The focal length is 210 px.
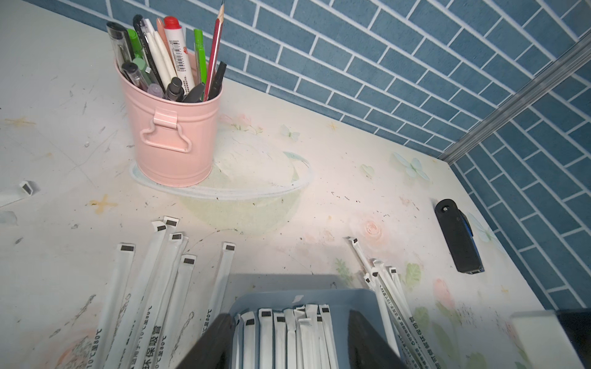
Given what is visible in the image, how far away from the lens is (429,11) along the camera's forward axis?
1.365ft

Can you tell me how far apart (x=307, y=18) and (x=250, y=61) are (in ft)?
0.46

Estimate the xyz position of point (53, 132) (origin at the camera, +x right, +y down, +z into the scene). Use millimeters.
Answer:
(-276, -73, 243)

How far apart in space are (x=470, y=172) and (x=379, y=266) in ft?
1.91

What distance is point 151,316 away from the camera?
187 mm

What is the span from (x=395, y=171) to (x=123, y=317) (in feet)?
1.86

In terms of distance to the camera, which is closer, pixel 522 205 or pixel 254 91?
pixel 254 91

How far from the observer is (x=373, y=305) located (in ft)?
0.82

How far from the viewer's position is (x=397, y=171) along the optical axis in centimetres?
53.1

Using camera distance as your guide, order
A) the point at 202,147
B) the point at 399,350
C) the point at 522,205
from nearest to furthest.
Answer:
the point at 202,147, the point at 399,350, the point at 522,205

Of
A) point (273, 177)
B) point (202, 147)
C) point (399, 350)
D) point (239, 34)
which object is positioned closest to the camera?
point (202, 147)

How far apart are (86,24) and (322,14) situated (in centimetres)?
43.7

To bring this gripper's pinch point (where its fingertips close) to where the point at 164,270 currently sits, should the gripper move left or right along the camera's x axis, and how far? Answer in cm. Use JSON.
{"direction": "left", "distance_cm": 12.5}

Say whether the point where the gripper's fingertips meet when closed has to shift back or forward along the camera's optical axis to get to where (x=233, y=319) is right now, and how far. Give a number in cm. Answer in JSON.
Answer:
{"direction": "forward", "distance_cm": 11.5}

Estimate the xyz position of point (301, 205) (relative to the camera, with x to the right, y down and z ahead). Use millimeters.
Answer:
(20, 13, 335)

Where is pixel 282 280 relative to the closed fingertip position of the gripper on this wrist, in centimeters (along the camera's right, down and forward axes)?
(-0.8, 4.6, 16.1)

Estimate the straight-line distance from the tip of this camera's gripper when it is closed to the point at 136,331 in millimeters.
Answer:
166

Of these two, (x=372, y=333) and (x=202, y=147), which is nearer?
(x=372, y=333)

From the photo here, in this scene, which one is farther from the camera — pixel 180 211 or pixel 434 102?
pixel 434 102

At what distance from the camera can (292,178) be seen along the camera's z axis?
1.180 feet

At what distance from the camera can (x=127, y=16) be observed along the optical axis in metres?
0.38

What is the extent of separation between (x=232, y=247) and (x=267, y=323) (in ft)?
0.29

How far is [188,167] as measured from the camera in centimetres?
24.8

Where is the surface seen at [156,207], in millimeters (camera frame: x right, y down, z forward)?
(-154, 11, 242)

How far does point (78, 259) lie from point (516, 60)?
88.5cm

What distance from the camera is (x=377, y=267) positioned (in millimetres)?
322

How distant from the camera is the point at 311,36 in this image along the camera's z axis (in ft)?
1.41
